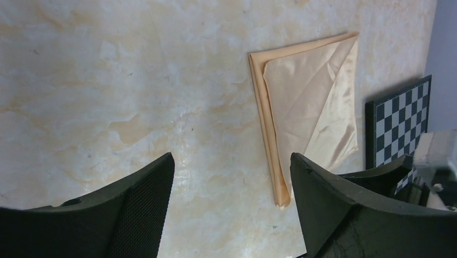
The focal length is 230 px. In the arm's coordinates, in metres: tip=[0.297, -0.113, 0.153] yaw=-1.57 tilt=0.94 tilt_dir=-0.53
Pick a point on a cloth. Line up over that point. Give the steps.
Cloth: at (303, 72)
Spot straight below the gripper: (163, 135)
Gap right in the picture ~ 0.227 m
Gap up in the picture ~ 0.087 m
Picture right, in the arm's axes = (cos(yaw), sin(yaw)) = (cos(-1.57), sin(-1.57)) = (0.001, -1.000)
Picture up, in the arm's axes = (-sin(yaw), cos(yaw)) = (1.000, 0.001)
Move = gap right * picture right + gap up * picture up = 0.227 * (0.001, -1.000) + 0.087 * (1.000, 0.001) = (0.087, -0.227) m
New position = tip + move = (0.297, -0.113) + (0.087, -0.227) = (0.384, -0.340) m
Distance to move = sqrt(0.087**2 + (-0.227)**2) = 0.243 m
Lined up before moving (within 0.02 m)? 0.243 >= 0.02, so no
